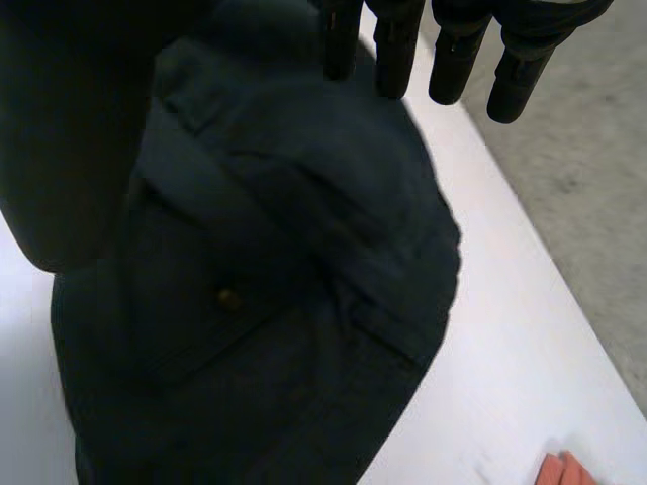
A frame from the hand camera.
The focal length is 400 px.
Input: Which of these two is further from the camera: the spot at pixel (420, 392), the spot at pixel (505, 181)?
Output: The spot at pixel (505, 181)
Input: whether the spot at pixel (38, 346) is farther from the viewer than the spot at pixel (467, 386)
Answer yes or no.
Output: No
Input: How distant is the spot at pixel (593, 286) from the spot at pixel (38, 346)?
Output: 67.5 centimetres
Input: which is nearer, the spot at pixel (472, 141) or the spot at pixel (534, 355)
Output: The spot at pixel (534, 355)
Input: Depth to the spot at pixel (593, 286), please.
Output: 58.9 centimetres
